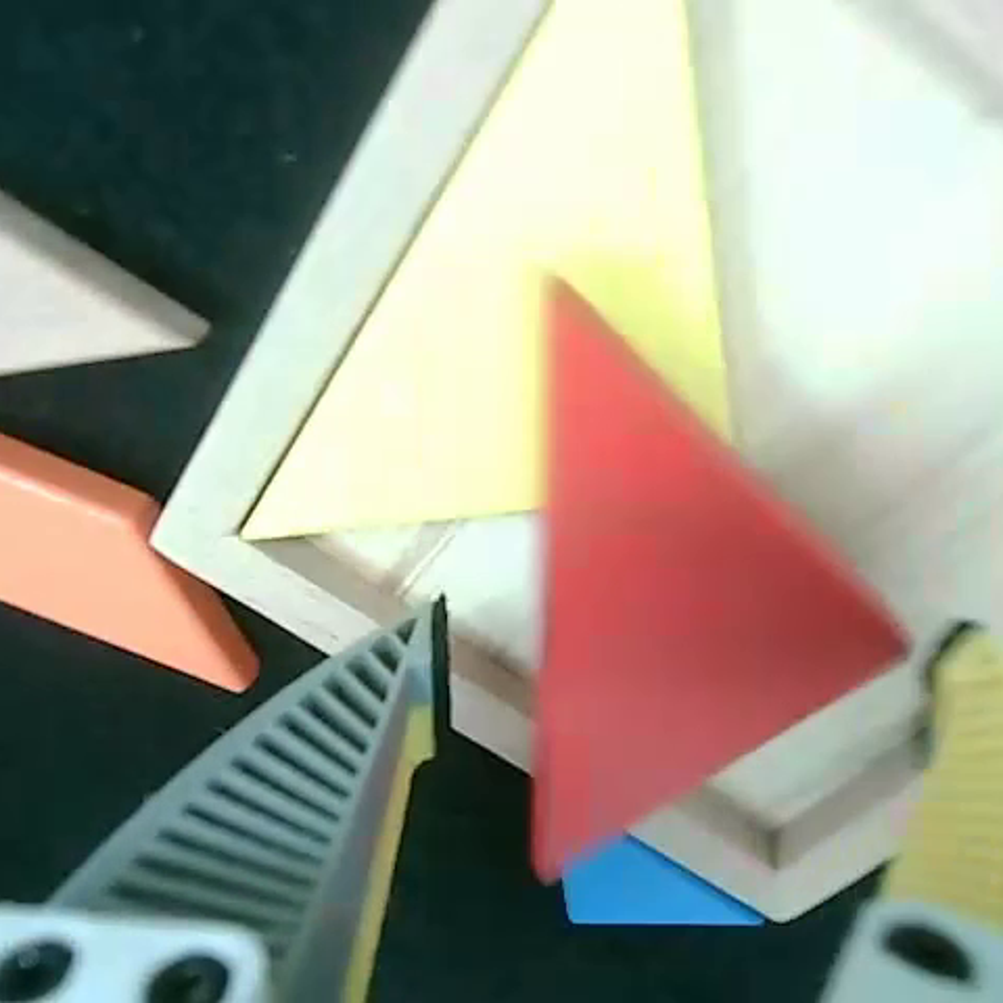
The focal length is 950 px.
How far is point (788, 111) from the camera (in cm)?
10.6
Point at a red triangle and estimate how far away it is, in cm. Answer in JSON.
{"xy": [650, 517], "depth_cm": 11.5}
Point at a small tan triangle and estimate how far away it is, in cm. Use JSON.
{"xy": [1, 293], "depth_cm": 12.8}
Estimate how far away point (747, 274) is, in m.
0.115
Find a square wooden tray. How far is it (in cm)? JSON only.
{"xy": [951, 182], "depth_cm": 10.7}
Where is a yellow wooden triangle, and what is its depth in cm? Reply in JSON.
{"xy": [575, 187], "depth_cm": 11.1}
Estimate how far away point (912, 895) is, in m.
0.082
